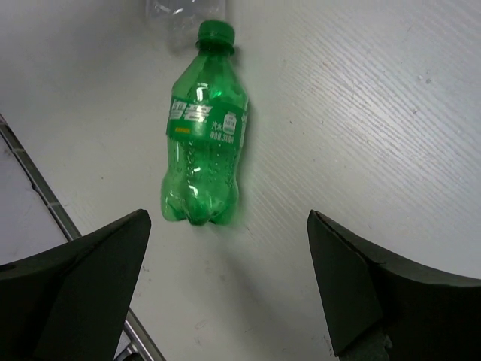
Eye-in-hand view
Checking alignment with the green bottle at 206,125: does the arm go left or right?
left
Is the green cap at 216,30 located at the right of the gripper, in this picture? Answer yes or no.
no
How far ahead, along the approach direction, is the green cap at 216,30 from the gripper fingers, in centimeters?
15.2 cm
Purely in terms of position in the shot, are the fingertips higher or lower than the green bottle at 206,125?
lower
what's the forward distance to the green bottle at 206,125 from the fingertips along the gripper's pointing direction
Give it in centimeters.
8.4 cm
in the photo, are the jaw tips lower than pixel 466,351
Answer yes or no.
no
